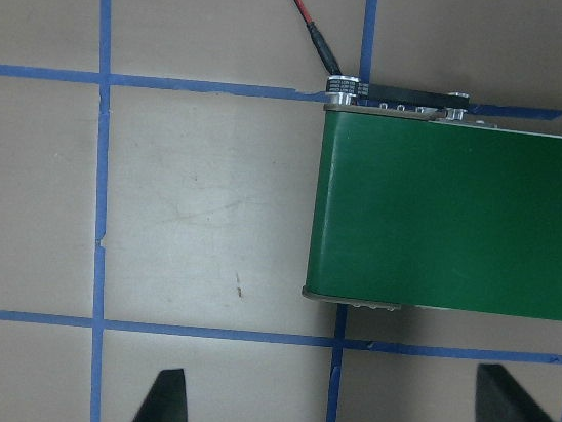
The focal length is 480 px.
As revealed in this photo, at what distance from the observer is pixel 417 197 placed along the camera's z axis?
38.0 centimetres

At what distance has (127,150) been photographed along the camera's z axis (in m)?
0.45

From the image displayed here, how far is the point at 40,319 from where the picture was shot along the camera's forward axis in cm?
48.0

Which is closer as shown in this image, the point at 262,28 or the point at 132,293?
the point at 262,28

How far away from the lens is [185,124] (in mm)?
445

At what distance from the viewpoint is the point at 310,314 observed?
1.550 feet

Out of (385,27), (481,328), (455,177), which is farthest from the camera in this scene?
(481,328)

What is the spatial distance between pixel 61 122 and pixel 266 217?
0.21 metres

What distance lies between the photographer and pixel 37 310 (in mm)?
479

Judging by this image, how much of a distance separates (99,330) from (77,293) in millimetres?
43

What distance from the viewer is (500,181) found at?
0.38 meters

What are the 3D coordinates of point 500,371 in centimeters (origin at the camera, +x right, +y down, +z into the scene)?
(6.3, 4.6, 13.6)

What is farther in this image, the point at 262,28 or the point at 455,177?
the point at 262,28

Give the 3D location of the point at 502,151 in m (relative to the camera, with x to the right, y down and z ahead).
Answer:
(0.175, -0.047, 0.373)

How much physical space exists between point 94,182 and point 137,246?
7.4 cm

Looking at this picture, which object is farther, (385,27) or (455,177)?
(385,27)

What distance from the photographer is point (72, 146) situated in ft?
1.48

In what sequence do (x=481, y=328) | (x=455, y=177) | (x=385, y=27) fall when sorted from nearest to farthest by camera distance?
1. (x=455, y=177)
2. (x=385, y=27)
3. (x=481, y=328)

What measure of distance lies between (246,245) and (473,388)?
0.27 metres

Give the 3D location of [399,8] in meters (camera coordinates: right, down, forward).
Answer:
(0.107, -0.182, 0.424)

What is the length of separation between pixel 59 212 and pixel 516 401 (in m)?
0.44

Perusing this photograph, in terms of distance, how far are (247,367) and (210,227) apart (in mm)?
147

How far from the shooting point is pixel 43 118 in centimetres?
44.6
